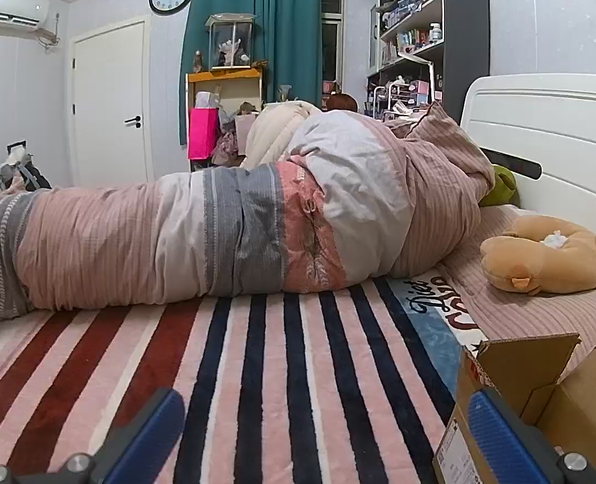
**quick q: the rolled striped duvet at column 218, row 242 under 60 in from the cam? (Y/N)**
Y

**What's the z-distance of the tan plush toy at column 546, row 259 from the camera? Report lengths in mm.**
498 mm

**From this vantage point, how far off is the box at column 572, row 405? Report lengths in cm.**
24.0 cm

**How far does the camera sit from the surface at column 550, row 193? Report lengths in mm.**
830 mm

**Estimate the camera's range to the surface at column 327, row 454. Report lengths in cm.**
33.5 cm

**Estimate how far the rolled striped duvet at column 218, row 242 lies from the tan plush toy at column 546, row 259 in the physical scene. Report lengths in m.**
0.605 m

